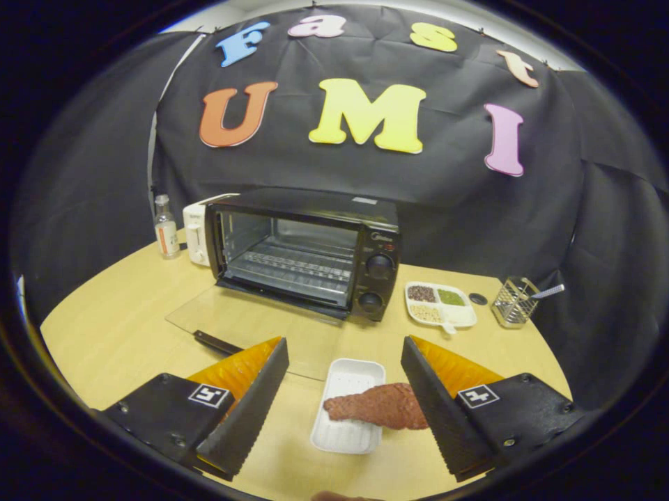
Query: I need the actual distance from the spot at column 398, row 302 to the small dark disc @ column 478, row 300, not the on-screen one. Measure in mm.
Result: 212mm or so.
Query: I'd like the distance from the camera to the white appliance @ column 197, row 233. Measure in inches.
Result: It's about 17.6in away.
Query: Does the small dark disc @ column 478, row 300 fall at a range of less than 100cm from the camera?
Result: Yes
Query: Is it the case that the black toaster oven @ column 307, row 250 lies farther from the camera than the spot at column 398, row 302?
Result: Yes
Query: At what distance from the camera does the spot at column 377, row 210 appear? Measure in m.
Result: 0.388m from the camera.
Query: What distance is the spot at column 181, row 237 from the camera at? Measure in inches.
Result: 25.7in or so.
